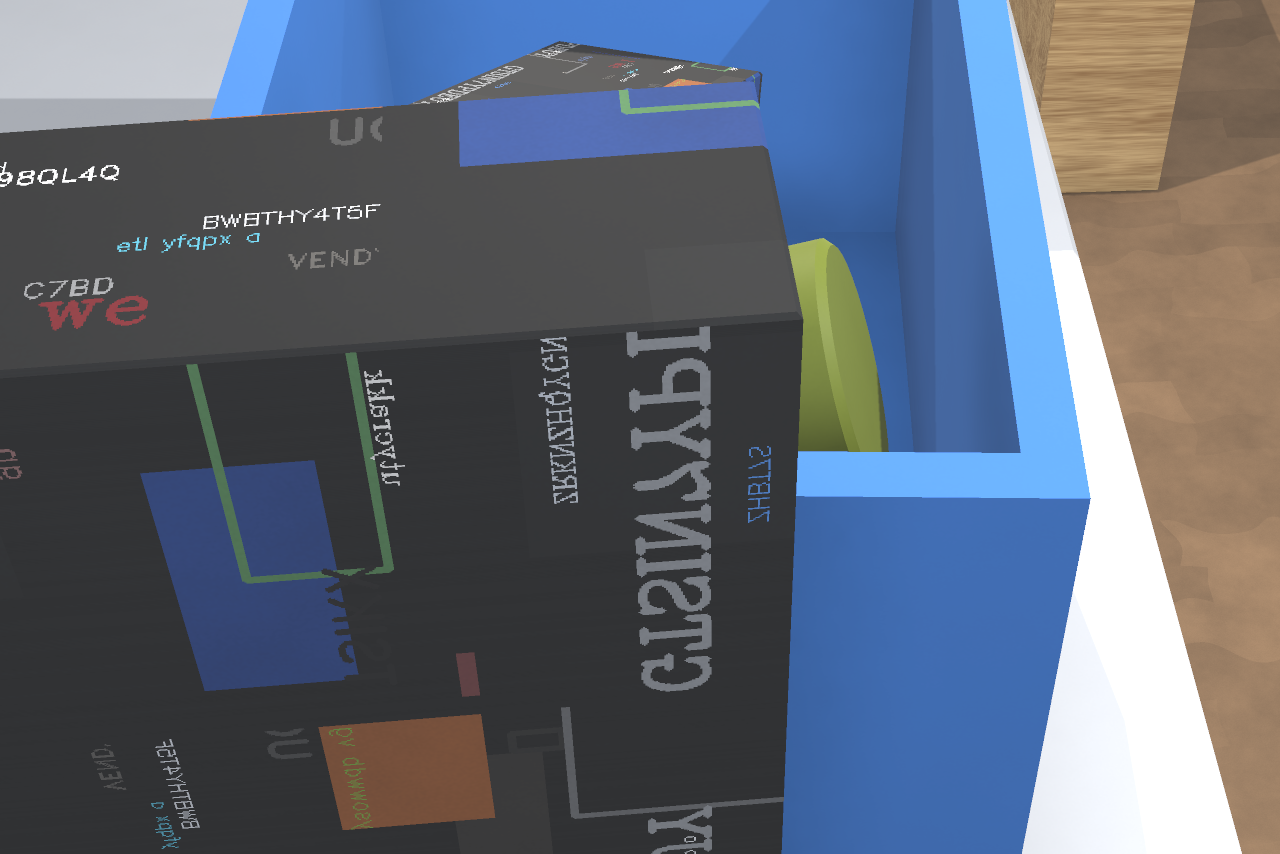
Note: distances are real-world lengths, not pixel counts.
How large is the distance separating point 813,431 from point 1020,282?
0.06 metres

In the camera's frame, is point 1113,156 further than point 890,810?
Yes

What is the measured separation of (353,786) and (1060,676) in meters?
0.29

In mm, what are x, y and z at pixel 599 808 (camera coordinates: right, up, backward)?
(-7, -67, -345)

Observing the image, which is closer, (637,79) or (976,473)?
(976,473)

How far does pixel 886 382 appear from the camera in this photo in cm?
65.6

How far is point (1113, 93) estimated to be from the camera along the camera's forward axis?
6.172ft

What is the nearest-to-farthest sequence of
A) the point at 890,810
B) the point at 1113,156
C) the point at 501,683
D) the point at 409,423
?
the point at 409,423 < the point at 501,683 < the point at 890,810 < the point at 1113,156

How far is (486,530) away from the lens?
29.3cm

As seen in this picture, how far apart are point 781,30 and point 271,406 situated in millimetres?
414

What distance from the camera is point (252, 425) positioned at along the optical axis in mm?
274

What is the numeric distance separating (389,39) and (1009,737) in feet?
1.11

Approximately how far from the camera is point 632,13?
65.1cm

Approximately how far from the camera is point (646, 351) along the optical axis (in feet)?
0.89

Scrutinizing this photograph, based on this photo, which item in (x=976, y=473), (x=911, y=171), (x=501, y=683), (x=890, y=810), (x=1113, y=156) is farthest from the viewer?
(x=1113, y=156)

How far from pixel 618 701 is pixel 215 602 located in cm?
6.8

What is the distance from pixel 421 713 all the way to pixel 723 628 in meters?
0.05

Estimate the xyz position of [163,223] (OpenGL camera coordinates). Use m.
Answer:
(-0.069, 0.029, -0.286)

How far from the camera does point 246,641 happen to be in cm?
30.6

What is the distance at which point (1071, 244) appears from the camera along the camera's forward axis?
709mm

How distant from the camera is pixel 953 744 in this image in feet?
1.47

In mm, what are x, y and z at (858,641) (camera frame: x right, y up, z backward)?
(47, -46, -423)

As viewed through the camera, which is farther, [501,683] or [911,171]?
[911,171]
